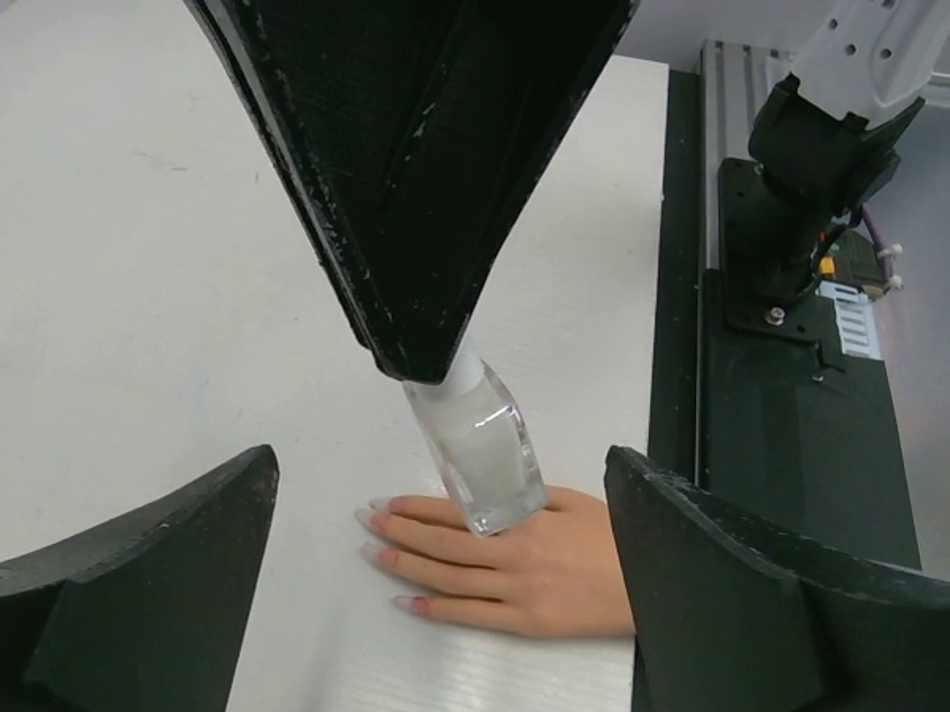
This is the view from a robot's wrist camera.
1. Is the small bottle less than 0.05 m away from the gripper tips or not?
Yes
